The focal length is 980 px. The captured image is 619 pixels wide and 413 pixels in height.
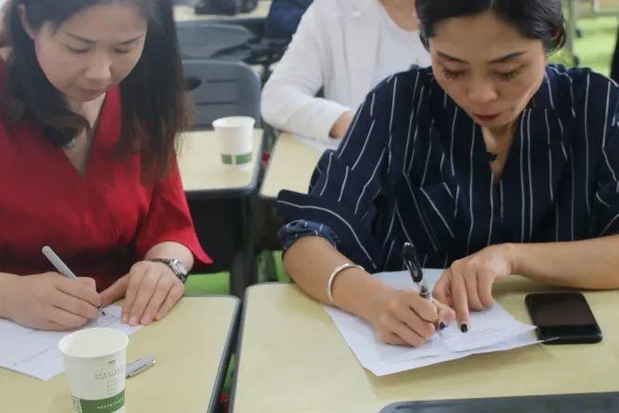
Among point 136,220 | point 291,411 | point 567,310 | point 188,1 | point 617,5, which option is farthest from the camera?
point 617,5

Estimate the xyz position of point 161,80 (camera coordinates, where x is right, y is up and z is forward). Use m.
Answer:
(-0.27, 0.23, 1.77)

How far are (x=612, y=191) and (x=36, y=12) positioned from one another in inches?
37.0

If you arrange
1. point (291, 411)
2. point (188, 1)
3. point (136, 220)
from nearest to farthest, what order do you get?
point (291, 411)
point (136, 220)
point (188, 1)

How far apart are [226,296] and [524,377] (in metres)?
0.50

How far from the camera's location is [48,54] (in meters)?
1.54

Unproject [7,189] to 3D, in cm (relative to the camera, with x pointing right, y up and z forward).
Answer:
(-51, 3, 164)

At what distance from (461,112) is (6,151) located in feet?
2.47

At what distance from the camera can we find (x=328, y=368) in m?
1.27

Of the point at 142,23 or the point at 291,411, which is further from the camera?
the point at 142,23

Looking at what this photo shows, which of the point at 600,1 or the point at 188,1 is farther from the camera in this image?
the point at 600,1

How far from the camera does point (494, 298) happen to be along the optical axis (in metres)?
1.45

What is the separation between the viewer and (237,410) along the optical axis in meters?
1.16

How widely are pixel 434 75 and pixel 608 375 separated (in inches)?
21.9

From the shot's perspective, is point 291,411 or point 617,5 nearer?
point 291,411

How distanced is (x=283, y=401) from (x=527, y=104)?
0.66m

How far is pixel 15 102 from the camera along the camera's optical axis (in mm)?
1587

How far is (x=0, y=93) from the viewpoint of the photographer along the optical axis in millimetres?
1599

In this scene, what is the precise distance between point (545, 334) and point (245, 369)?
1.31 feet

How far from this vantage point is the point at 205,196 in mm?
2136

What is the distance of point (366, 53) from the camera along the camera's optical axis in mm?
2474

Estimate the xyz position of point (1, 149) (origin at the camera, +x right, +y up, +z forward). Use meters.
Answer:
(-0.52, 0.10, 1.62)

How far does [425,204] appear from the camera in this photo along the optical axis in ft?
5.39
